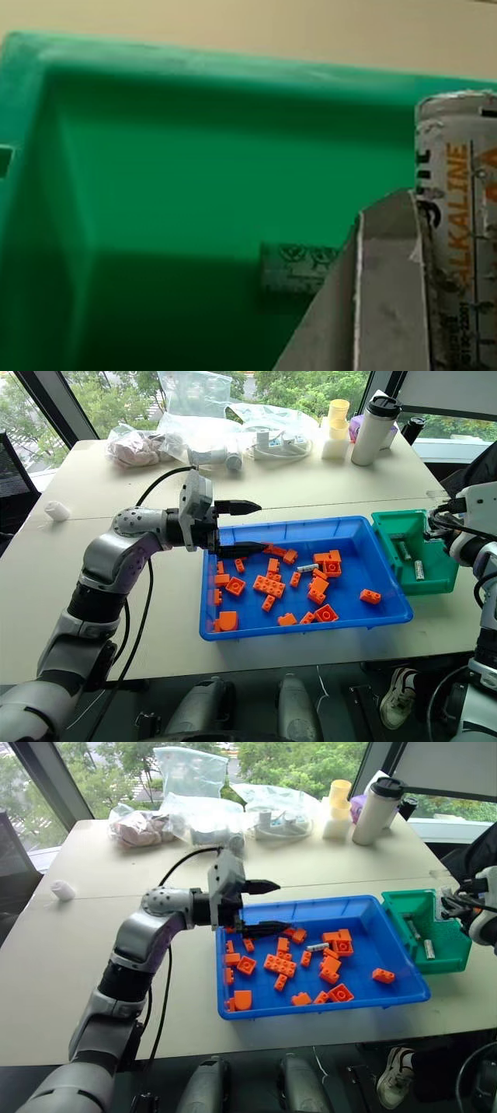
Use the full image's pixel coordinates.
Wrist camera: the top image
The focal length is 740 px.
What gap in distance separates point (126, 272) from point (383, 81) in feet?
0.295

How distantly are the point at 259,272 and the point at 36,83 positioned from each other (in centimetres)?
8.6

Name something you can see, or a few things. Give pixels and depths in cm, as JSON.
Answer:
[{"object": "silver-grey AA battery", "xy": [469, 280], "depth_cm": 8.7}]

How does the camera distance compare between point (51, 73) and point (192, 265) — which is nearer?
point (51, 73)

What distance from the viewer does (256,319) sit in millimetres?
207

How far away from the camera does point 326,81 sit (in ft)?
0.535

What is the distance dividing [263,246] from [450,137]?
0.118 metres

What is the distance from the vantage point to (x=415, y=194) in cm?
9.3

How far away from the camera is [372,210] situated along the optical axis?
0.284ft

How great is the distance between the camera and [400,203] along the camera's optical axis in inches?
3.46

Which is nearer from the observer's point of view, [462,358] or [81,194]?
[462,358]

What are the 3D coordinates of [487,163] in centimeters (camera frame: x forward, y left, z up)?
(9.2, -3.0, 0.3)

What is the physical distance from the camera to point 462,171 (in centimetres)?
9.1

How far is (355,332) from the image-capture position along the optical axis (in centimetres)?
6.7

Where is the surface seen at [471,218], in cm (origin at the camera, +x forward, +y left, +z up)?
(8.9, -2.7, -0.4)

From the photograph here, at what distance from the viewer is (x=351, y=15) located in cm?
29.2

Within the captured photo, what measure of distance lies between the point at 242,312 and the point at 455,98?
123 mm

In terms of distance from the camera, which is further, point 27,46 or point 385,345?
point 27,46
